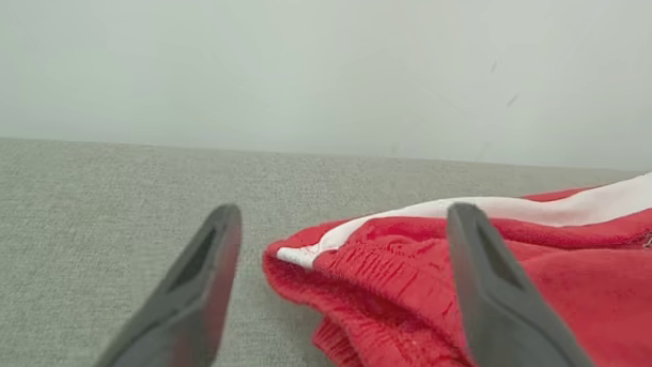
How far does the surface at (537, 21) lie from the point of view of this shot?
About 0.496 m.
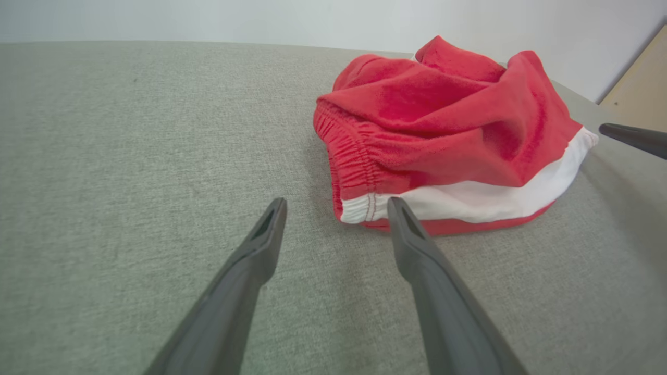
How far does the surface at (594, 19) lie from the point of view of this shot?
About 0.657 m.
